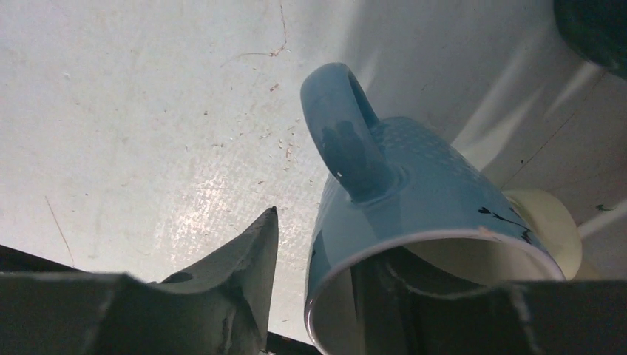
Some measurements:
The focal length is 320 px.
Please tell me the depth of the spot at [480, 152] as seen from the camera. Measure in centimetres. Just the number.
18.4
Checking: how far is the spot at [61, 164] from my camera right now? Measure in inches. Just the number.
7.9
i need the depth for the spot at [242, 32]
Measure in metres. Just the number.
0.151
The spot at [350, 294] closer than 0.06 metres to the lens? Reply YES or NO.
NO
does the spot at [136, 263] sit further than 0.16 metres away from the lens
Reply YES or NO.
YES
